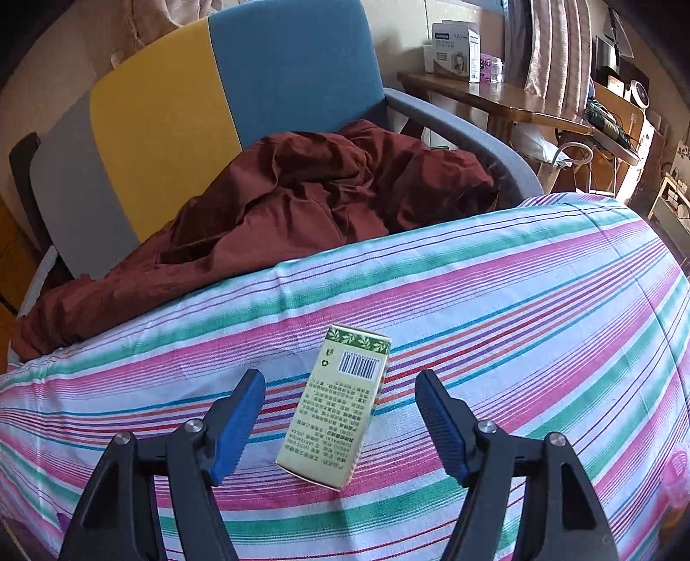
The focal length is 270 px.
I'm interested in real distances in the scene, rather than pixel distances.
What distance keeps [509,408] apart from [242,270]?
217 mm

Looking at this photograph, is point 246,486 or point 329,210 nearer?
point 246,486

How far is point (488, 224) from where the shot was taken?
19.7cm

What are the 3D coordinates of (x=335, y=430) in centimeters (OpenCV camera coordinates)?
(-0.1, 5.2, 9.9)

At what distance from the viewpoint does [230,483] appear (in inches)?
4.41

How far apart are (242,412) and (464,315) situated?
0.445ft

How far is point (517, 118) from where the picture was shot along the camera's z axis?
1.259ft

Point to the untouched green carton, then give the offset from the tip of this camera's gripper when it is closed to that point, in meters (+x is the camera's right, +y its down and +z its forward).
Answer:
(337,408), offset (-0.002, 0.008, -0.025)

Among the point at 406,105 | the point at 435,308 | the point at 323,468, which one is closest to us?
the point at 323,468

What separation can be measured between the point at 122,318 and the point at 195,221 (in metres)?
0.15

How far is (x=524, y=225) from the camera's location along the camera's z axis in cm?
19.2

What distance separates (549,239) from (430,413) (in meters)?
0.20

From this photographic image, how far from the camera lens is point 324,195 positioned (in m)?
0.31

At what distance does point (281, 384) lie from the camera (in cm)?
14.3

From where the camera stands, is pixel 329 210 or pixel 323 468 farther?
pixel 329 210

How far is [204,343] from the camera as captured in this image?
0.16 meters

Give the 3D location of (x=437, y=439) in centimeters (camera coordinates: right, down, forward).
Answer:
(3.6, 5.0, 8.2)

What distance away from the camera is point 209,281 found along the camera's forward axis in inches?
7.94
